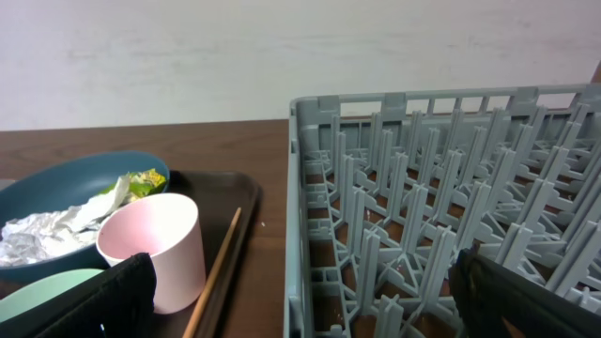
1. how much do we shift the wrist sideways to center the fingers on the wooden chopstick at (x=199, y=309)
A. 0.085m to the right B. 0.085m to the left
B
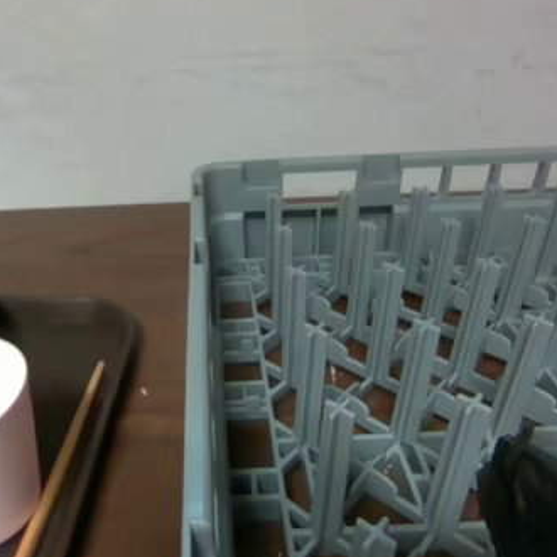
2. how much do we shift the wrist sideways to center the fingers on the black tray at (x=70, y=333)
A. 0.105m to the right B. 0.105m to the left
B
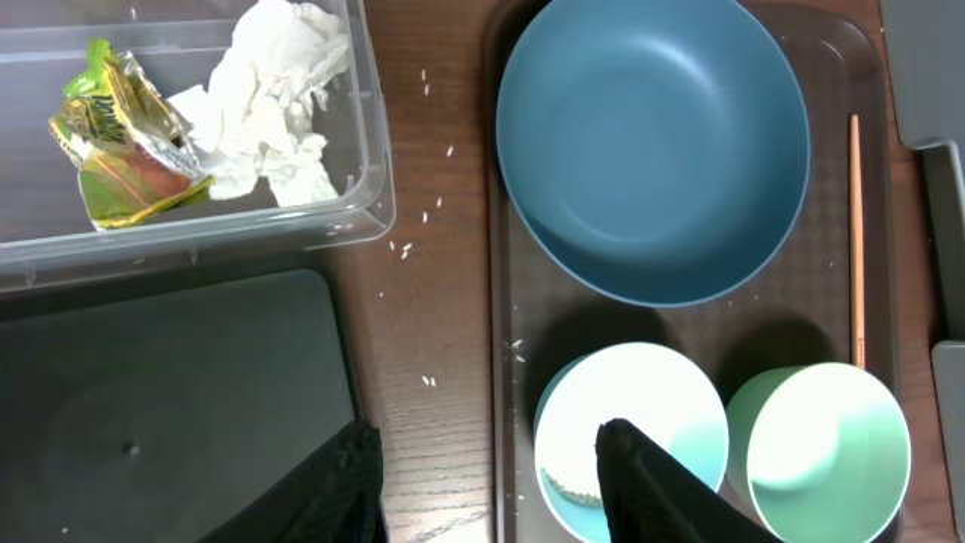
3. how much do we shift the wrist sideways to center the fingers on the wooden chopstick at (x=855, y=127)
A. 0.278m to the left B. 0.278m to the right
B
